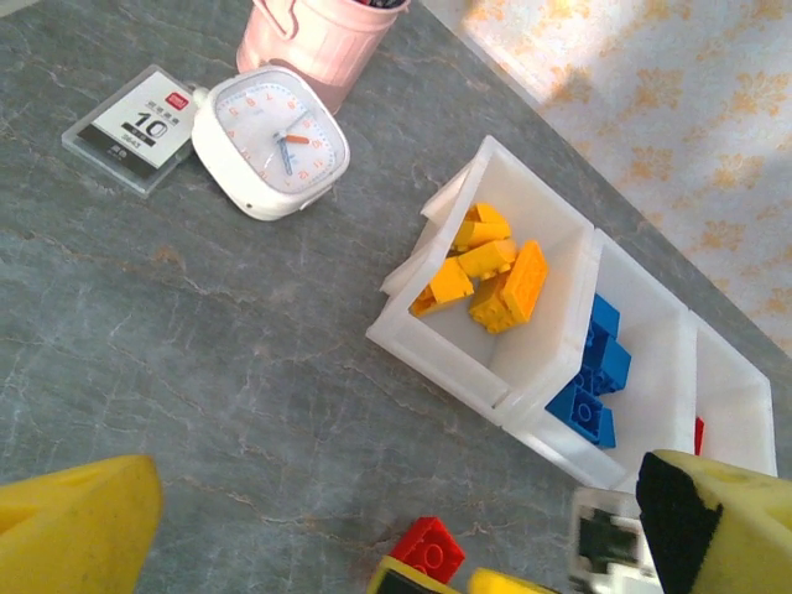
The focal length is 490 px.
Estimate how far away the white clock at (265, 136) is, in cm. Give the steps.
Real span ~ 9.2 cm
Opposite edges: (226, 81), (312, 202)
Span in the image = sqrt((312 - 226)**2 + (202 - 81)**2) = 148 px
Distance = focal length * real span / span in the image = 490 * 9.2 / 148 = 30.5 cm
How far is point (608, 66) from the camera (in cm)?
54.1
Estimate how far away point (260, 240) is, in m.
0.334
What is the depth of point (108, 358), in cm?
26.3
